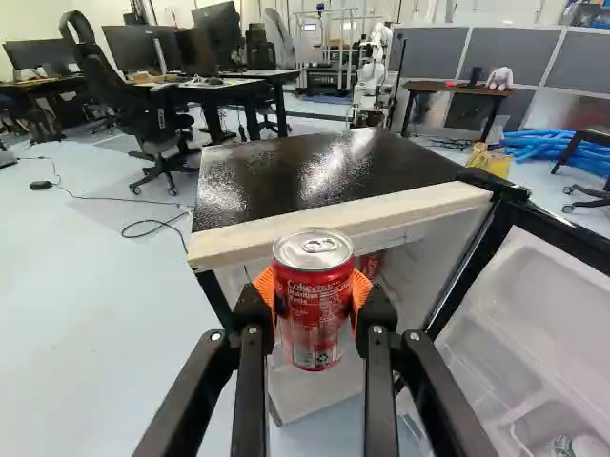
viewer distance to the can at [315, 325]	16.0 centimeters
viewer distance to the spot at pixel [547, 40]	223.2 centimeters
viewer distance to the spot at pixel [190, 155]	261.4 centimeters
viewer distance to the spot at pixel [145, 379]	84.6 centimeters
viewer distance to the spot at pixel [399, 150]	48.5 centimeters
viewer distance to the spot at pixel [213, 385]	11.6 centimeters
